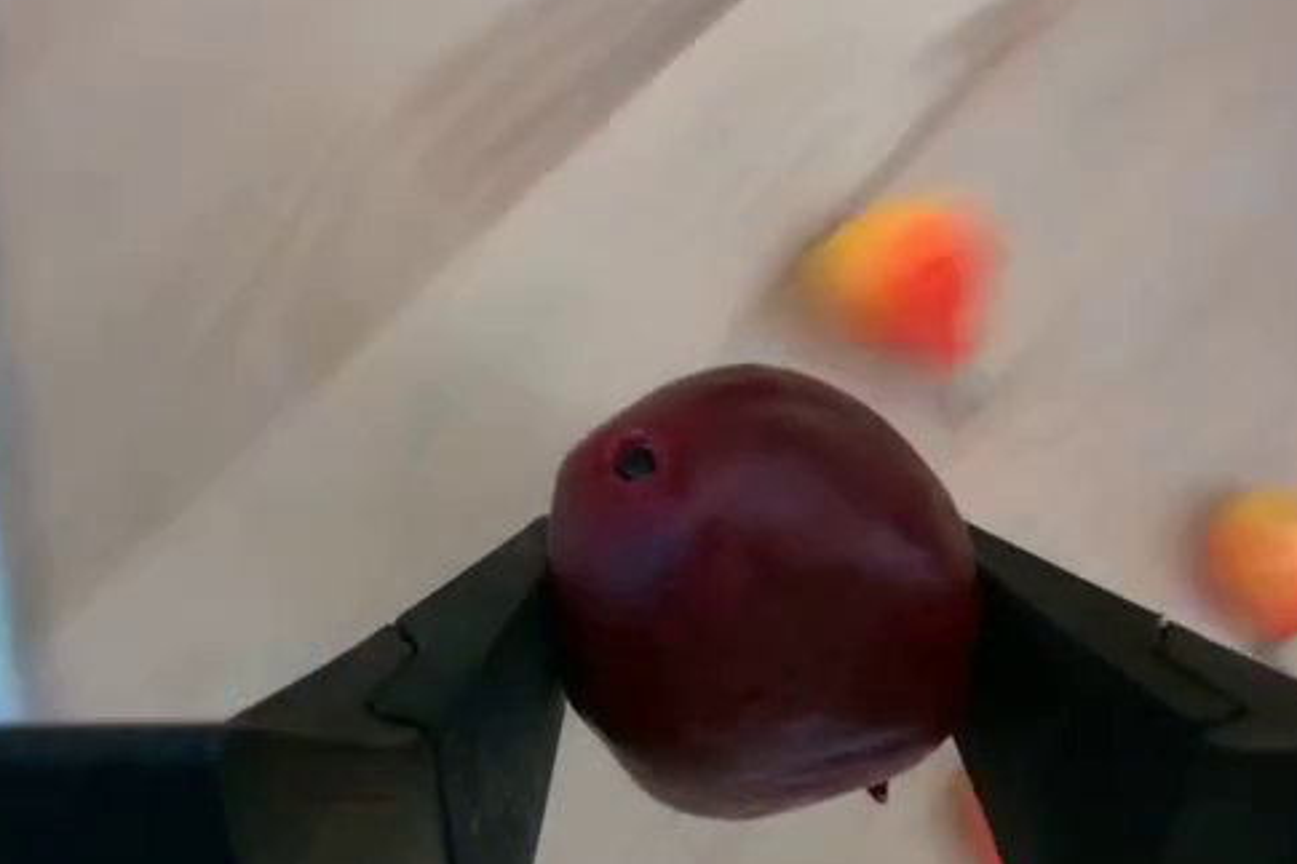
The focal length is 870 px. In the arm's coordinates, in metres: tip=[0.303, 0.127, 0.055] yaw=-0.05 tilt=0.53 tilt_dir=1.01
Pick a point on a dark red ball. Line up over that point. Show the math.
Dark red ball: at (763, 587)
Where the gripper would land: (739, 547)
Offset right in the image ≈ -0.009 m, ignoring height (the point only appears right of the landing spot because of the viewpoint)
Offset up in the image ≈ -0.001 m
Image right, in the arm's axes = (cos(yaw), sin(yaw)) = (cos(-0.05), sin(-0.05)) = (0.999, -0.050)
Image up, in the arm's axes = (-sin(yaw), cos(yaw)) = (0.050, 0.999)
Move = offset right * image right + offset up * image up = -0.009 * (0.999, -0.050) + (-0.001) * (0.050, 0.999) = (-0.009, -0.001) m
New position = tip + move = (0.303, 0.127) + (-0.009, -0.001) = (0.294, 0.126) m
Length of the move = sqrt((-0.009)^2 + (-0.001)^2) = 0.009 m
Lined up to begin with (within 0.02 m)? 0.009 < 0.02, so yes
